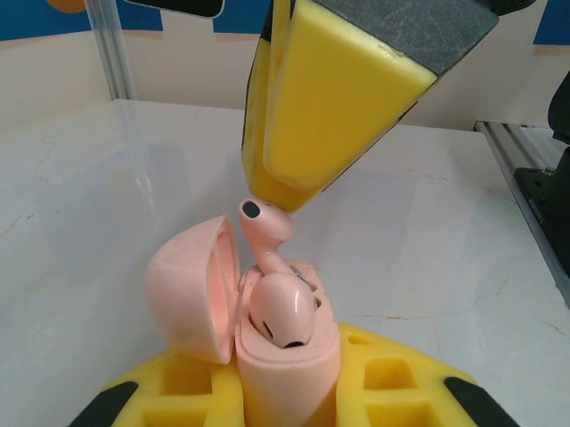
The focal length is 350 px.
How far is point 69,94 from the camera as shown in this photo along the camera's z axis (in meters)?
0.67

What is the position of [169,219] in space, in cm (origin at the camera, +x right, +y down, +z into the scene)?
(-11.6, 0.8, 34.9)

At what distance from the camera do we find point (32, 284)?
271 millimetres

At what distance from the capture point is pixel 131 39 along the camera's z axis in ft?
2.35

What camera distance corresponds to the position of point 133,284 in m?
0.27

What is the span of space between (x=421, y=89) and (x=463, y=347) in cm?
20.6

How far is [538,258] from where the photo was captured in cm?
29.8

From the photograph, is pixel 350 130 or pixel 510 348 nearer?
pixel 350 130

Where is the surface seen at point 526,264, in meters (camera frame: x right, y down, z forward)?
(0.202, 0.045, 0.291)

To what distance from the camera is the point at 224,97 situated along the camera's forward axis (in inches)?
28.32

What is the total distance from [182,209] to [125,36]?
55.2 centimetres

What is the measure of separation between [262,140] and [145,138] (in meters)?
0.49

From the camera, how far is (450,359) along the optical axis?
21.6cm

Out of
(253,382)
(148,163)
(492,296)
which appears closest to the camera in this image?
(253,382)

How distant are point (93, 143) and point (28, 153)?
0.273ft

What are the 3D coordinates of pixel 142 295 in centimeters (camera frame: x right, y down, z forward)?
(-10.8, 6.3, 26.1)

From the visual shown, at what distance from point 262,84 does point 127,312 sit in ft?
0.67

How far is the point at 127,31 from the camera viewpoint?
0.71 m

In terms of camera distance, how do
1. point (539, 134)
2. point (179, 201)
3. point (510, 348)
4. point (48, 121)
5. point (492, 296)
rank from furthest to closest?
point (48, 121)
point (539, 134)
point (179, 201)
point (492, 296)
point (510, 348)

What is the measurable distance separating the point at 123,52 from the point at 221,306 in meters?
0.81

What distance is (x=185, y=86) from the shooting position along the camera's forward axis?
73.4 cm

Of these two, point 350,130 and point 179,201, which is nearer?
point 350,130

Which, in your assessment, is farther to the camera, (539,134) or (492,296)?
(539,134)
